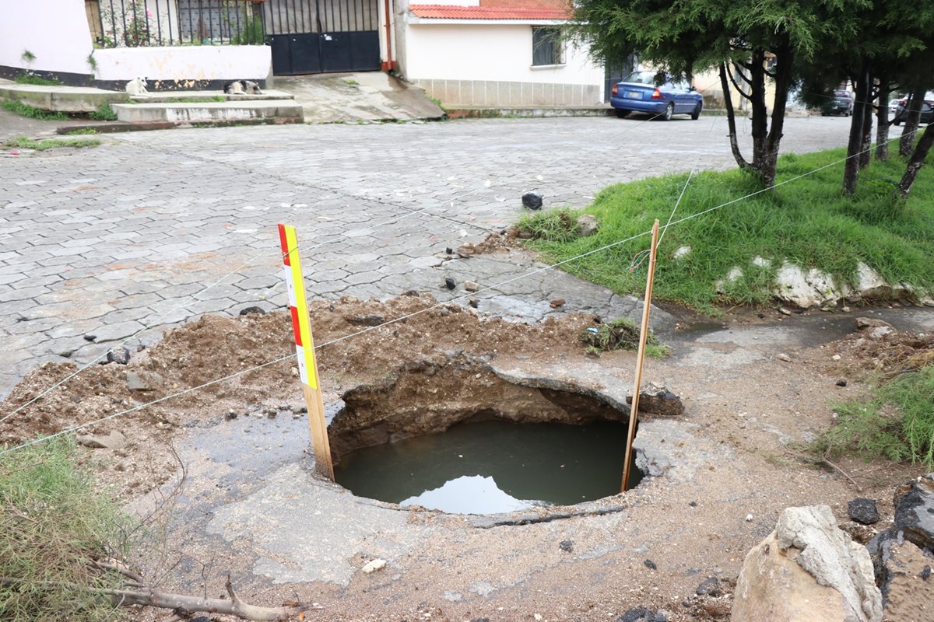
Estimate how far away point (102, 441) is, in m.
4.145
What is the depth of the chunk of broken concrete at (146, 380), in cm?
471.9
